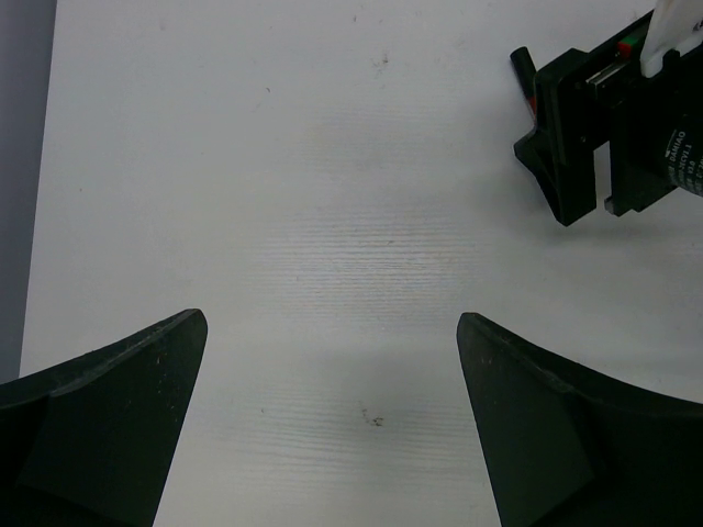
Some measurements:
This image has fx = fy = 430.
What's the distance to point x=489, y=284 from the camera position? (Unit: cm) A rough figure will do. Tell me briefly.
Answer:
The distance between the lens and point x=489, y=284 is 31 cm.
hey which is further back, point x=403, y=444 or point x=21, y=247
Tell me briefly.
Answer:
Looking at point x=403, y=444 and point x=21, y=247, the one further back is point x=21, y=247.
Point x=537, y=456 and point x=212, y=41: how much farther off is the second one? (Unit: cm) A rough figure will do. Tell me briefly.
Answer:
Relative to the camera, point x=212, y=41 is deeper than point x=537, y=456 by 26 cm.
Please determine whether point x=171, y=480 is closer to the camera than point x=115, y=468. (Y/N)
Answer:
N
